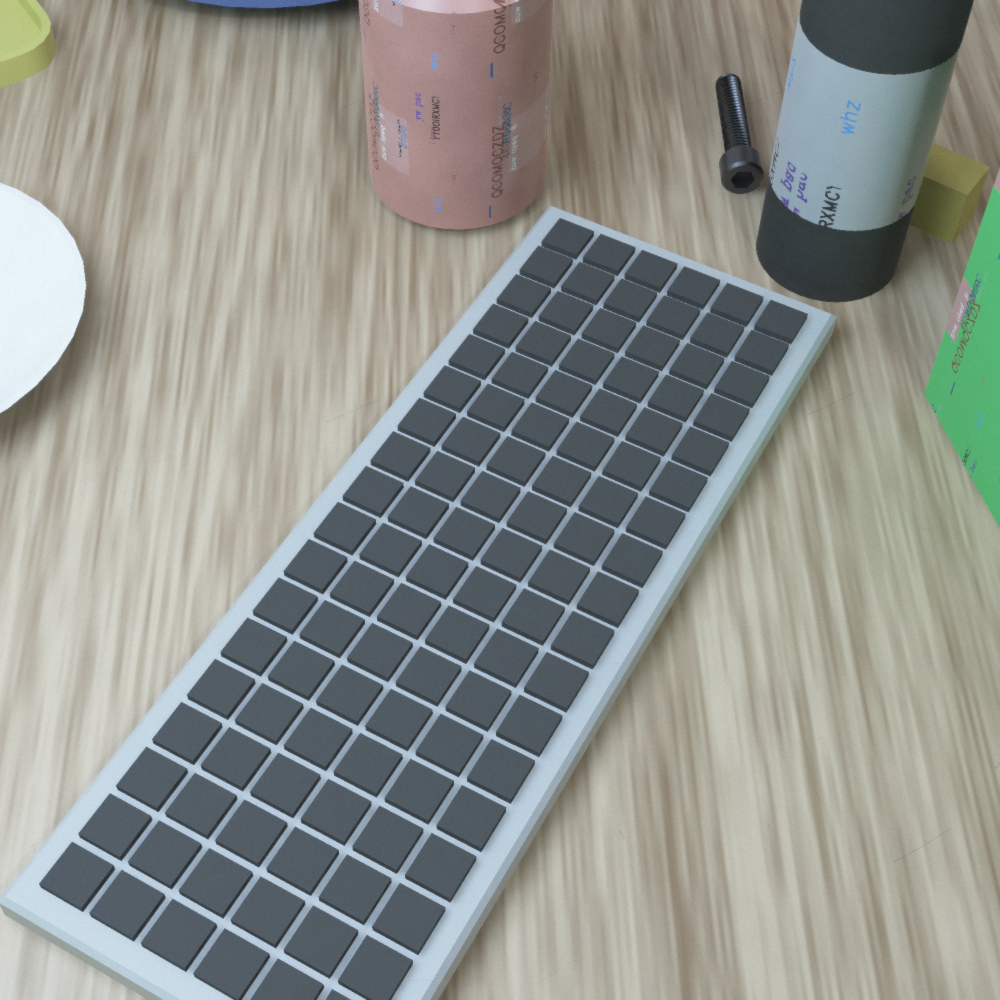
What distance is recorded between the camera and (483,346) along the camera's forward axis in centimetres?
62.9

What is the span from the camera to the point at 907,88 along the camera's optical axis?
23.00 inches

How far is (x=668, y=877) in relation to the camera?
1.685 ft

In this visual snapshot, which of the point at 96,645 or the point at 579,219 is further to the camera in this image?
the point at 579,219

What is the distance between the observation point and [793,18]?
2.581ft

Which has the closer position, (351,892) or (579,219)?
(351,892)

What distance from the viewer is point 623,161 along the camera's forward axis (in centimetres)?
72.1

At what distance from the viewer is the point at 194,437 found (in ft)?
2.037

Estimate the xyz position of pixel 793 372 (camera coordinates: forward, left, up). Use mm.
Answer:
(627, -113, 49)

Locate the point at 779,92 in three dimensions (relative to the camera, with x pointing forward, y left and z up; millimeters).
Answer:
(752, -130, 189)

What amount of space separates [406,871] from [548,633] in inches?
3.81

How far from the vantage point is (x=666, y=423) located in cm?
60.6

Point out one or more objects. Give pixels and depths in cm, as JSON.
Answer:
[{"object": "bolt", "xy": [736, 139], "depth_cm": 70.9}, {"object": "block", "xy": [948, 193], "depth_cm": 67.5}]

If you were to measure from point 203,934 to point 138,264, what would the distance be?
0.306 metres

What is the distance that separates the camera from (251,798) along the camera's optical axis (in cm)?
51.3

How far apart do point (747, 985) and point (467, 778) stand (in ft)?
0.349

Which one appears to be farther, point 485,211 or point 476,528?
point 485,211

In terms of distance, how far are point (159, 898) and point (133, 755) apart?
0.052 m
